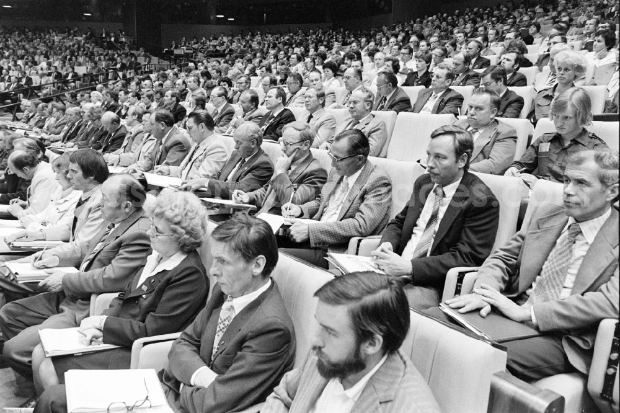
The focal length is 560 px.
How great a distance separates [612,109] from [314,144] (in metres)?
4.03

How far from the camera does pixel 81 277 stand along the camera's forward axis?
2.52 m

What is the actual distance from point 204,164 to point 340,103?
2037 millimetres

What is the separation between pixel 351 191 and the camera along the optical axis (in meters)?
2.88

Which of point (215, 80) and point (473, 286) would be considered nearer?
point (473, 286)

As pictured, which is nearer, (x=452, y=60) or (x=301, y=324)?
(x=301, y=324)

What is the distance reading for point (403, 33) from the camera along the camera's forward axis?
1130cm

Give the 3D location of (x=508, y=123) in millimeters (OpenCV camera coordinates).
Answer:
(1209, -505, 3404)

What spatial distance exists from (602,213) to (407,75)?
18.8ft

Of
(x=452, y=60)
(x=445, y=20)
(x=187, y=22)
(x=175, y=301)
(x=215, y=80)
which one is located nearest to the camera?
(x=175, y=301)

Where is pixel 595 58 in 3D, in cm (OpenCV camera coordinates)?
(245, -127, 479)

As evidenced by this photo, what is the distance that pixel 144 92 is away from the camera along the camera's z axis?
805 cm

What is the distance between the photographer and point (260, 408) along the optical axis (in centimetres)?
159

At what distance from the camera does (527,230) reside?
1972 mm

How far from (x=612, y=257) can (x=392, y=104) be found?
11.5 feet

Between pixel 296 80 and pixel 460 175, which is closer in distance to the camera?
pixel 460 175

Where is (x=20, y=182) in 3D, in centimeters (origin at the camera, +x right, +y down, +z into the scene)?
(-249, -21, 481)

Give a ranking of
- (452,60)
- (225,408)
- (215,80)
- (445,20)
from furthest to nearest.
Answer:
(445,20), (215,80), (452,60), (225,408)

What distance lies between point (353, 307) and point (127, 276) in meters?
1.57

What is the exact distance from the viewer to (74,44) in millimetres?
18812

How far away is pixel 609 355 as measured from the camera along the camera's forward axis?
4.34 feet

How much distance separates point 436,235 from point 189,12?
20.9m

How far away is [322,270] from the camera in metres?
1.77
